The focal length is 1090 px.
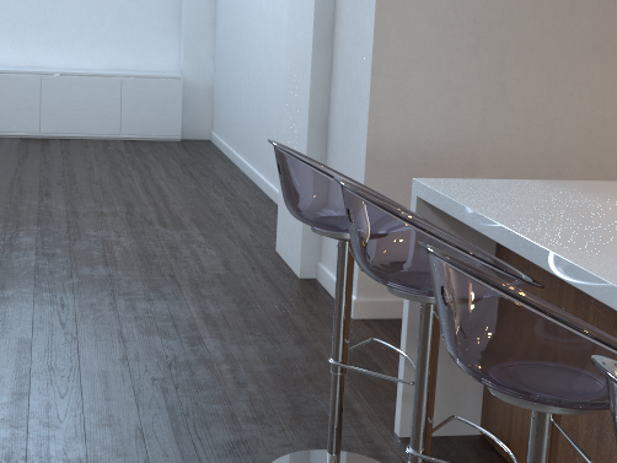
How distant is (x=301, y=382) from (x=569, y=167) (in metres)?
1.76

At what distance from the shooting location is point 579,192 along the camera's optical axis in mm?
3395

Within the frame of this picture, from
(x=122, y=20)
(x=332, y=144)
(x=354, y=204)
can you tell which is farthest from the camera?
(x=122, y=20)

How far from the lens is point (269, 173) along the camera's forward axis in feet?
25.6

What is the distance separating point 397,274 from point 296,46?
3489mm

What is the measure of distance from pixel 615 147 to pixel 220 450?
2.56 m

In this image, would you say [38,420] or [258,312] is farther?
[258,312]

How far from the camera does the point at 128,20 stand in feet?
34.2

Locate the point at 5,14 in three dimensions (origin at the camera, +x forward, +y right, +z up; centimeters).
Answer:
(1016, -287, 206)

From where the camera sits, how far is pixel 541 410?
181 cm

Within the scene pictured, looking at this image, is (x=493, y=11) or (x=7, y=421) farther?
(x=493, y=11)

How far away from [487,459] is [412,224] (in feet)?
4.93

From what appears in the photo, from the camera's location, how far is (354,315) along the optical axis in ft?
16.2

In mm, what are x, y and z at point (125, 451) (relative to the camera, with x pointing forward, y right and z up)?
(3386, -567, -682)

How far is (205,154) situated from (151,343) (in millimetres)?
5328

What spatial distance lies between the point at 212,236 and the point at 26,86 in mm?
4271

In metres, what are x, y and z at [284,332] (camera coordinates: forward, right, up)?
(4.67, -0.10, -0.43)

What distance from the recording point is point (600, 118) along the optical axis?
5001 millimetres

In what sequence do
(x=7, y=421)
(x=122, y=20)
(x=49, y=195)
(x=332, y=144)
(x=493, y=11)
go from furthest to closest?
(x=122, y=20), (x=49, y=195), (x=332, y=144), (x=493, y=11), (x=7, y=421)

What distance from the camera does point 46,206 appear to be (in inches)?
275

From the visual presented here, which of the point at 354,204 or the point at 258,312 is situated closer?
the point at 354,204

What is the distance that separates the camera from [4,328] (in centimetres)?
449

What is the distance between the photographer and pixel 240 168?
891 centimetres
